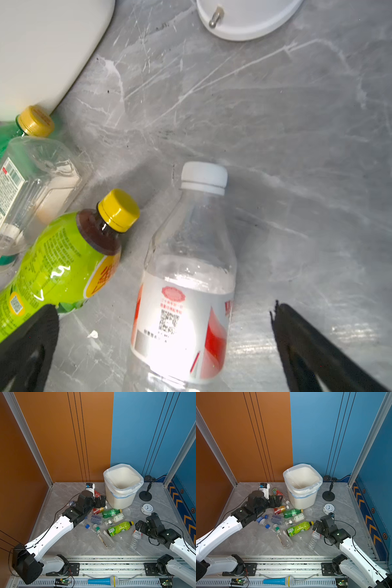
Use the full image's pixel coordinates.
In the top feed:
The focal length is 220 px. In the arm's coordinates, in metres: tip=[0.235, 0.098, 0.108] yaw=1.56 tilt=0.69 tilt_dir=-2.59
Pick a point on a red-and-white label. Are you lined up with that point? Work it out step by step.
Red-and-white label: pixel (184, 292)
Spot straight below the gripper: (188, 288)
Offset right in the picture ≈ -0.003 m
Offset up in the picture ≈ -0.003 m
Picture right, in the arm's axes = (cos(yaw), sin(yaw)) = (cos(1.56), sin(1.56)) = (0.011, 1.000)
Picture up, in the arm's axes = (-sin(yaw), cos(yaw)) = (-1.000, 0.011)
Move = offset right × picture right + offset up × picture up = -0.003 × (0.011, 1.000) + (-0.003) × (-1.000, 0.011) = (0.003, -0.003) m
Goal = tip + move = (0.235, 0.098) + (0.003, -0.003) = (0.238, 0.095) m
Length of the move = √(0.003² + (-0.003)²) = 0.004 m
Lined up (within 0.02 m)? 0.004 < 0.02, so yes
